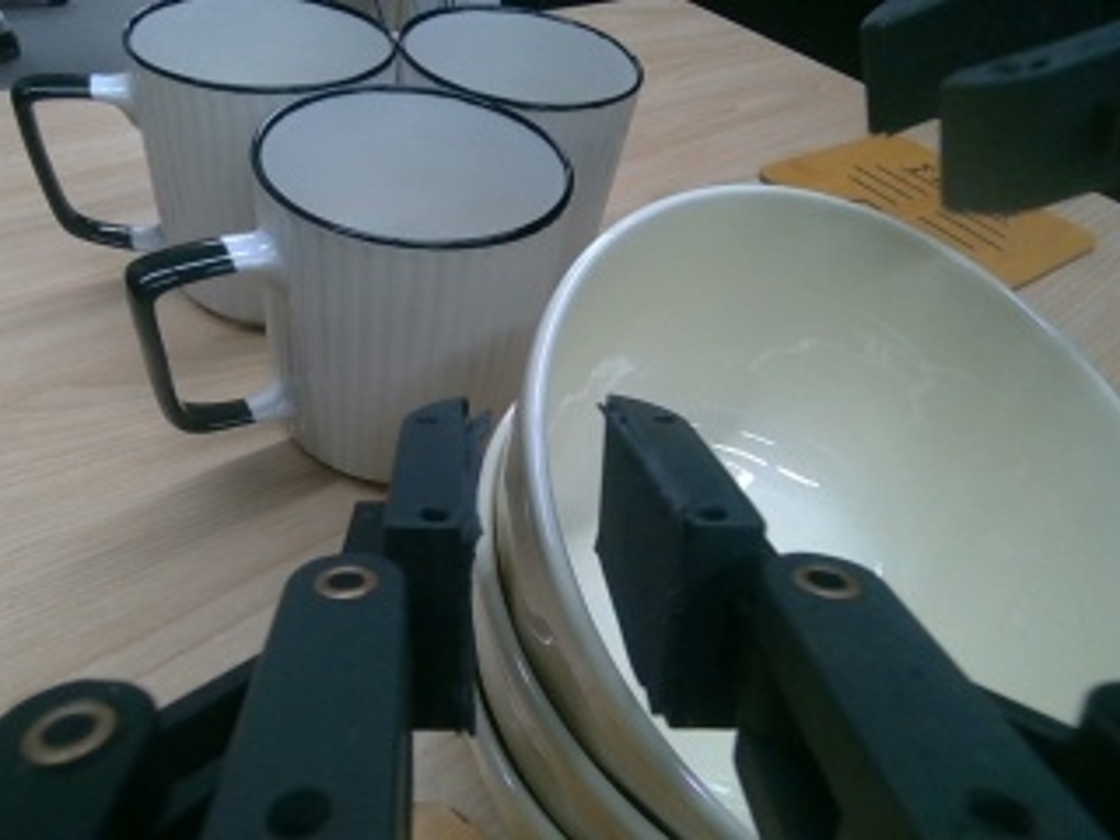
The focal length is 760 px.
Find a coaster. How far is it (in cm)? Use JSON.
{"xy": [876, 169], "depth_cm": 44.8}
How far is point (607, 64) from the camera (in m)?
0.283
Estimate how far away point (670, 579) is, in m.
0.076
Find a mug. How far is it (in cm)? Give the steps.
Position in the image: (414, 183)
Endpoints: (297, 438), (395, 88)
Span in the image = √((395 − 297)² + (438 − 88)²) = 363 px
Real span ≈ 11.2 cm
Distance from the camera = focal length × real span ÷ span in the image = 760 × 11.2 ÷ 363 = 23.4 cm
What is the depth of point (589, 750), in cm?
8.3
